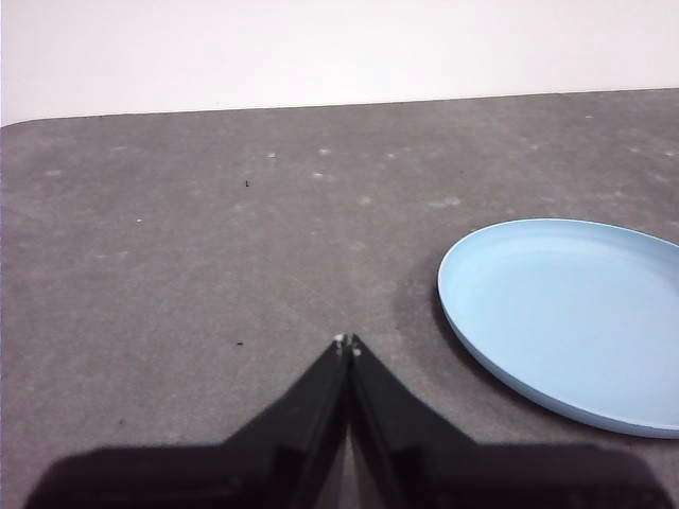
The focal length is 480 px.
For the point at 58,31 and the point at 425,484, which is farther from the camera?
the point at 58,31

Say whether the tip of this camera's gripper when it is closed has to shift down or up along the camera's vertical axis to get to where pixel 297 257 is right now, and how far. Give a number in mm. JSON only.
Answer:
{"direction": "up", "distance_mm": 25}

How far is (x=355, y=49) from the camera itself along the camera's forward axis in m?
0.716

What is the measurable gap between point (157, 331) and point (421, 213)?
253mm

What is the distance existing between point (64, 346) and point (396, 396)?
27.3 centimetres

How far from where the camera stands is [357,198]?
47.5cm

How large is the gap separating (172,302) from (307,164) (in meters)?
0.266

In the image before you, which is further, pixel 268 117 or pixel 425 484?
pixel 268 117

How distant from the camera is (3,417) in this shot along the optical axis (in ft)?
0.826

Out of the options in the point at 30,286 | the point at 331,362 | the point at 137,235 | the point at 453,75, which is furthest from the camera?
the point at 453,75

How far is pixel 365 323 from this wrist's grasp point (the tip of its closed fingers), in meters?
0.185

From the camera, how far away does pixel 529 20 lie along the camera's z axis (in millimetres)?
742

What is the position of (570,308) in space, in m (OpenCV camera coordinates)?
(0.150, 0.036, 0.326)

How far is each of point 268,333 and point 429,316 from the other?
0.107 metres

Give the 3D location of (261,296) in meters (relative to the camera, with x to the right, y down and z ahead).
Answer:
(-0.061, 0.029, 0.340)

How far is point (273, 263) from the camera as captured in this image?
1.233ft

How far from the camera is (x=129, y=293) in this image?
342 millimetres

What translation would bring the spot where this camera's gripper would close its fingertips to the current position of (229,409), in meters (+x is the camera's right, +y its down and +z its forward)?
(-0.063, 0.056, 0.124)

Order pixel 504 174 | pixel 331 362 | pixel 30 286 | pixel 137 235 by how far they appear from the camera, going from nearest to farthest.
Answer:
1. pixel 331 362
2. pixel 30 286
3. pixel 137 235
4. pixel 504 174

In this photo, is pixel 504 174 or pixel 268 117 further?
pixel 268 117

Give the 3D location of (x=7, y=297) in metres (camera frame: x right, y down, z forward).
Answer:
(-0.235, 0.029, 0.335)

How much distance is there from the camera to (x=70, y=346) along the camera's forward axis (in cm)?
29.6

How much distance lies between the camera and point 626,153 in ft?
1.917

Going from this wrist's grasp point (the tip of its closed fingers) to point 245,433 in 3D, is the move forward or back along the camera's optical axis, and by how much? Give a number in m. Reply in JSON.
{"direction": "back", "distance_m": 0.049}

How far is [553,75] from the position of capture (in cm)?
79.9

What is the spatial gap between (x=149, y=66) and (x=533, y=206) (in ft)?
1.792

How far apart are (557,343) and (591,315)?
0.041m
